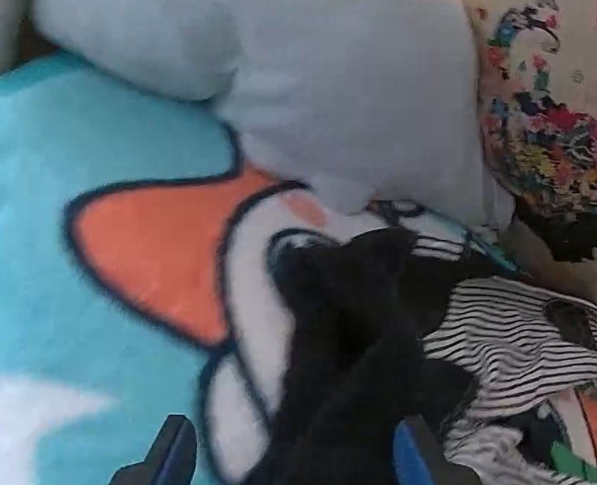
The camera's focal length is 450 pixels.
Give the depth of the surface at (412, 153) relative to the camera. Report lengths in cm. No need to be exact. Roughly 32 centimeters.
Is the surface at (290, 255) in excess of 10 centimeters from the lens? Yep.
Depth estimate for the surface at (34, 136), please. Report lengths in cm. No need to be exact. Roughly 22 centimeters.
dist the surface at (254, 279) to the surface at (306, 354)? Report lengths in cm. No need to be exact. Roughly 5 centimeters.
